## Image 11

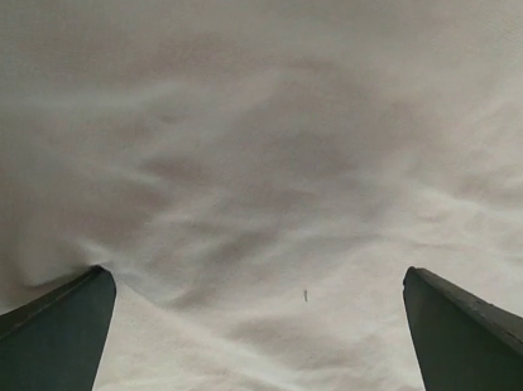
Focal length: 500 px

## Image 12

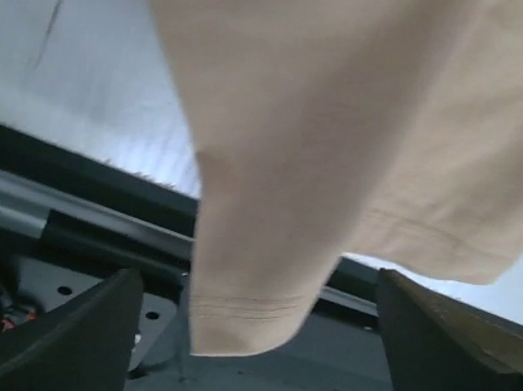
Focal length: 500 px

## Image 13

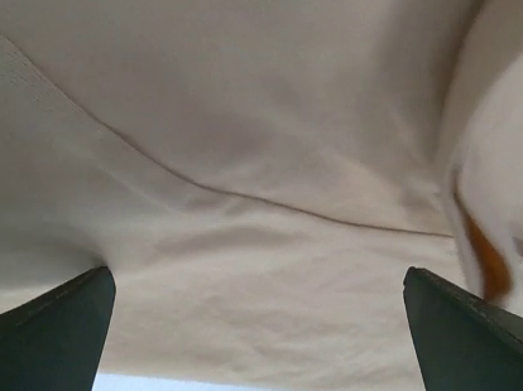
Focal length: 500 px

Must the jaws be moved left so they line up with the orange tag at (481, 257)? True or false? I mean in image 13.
false
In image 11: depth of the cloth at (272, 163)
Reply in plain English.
Along the camera's viewing axis, the cloth at (272, 163) is 5.6 inches out.
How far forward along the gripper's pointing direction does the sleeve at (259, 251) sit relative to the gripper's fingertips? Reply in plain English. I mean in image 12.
The remaining forward travel before the fingers are even with the sleeve at (259, 251) is 1.3 inches.
